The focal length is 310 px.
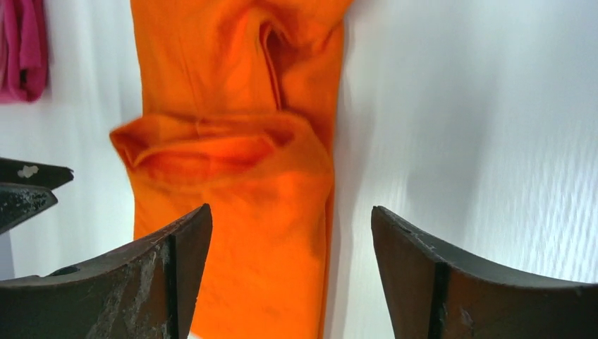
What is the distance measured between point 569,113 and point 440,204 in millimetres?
71

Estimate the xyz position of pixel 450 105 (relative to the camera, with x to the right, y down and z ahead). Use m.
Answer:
(0.081, -0.035, 0.163)

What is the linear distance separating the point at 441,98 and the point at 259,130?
11.4 centimetres

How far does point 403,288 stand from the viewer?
10.6 centimetres

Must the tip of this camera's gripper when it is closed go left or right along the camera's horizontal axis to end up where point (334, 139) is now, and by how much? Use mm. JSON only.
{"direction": "right", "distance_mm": 27}

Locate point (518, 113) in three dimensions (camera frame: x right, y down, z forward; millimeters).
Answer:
(107, -28, 148)

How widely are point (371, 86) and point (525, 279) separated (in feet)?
0.46

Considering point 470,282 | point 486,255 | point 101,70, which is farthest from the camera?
point 101,70

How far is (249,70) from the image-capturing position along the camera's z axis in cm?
21.4

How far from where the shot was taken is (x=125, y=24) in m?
0.30

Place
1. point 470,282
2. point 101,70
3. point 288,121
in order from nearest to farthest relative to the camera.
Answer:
1. point 470,282
2. point 288,121
3. point 101,70

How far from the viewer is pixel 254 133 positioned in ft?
0.68

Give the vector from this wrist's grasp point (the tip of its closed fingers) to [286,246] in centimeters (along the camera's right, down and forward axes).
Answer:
(-0.5, 3.1, 6.4)

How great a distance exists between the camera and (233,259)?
0.793ft

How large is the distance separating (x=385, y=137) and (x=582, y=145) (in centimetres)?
9.0

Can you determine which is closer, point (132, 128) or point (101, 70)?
point (132, 128)

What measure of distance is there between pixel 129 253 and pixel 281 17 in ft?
0.54

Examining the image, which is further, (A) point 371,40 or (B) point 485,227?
(A) point 371,40

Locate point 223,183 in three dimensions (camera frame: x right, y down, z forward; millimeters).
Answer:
(-57, 9, 227)

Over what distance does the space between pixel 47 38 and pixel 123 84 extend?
18.1cm

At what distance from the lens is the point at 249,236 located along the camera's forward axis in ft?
0.76

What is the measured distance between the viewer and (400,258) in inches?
4.33

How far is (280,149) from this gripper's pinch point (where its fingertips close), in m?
0.06

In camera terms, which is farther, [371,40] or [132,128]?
[132,128]

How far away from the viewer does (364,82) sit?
0.609 feet

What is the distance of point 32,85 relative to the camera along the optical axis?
1.267 feet

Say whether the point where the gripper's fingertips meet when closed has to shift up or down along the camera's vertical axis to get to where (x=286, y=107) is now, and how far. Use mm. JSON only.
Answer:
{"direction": "up", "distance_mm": 62}
